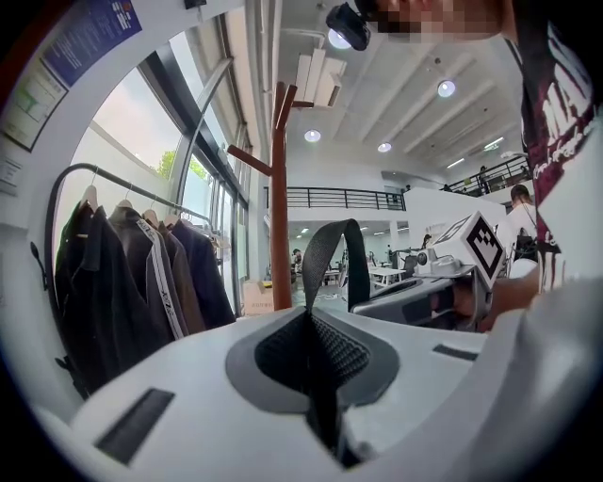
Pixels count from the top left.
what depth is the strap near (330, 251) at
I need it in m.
It's roughly 0.11 m from the lens.

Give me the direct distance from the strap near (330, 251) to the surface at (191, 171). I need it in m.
About 1.82 m apart.

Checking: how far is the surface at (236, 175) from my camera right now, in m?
Roughly 2.78 m.

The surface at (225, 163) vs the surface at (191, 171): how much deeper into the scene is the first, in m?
About 0.65 m.

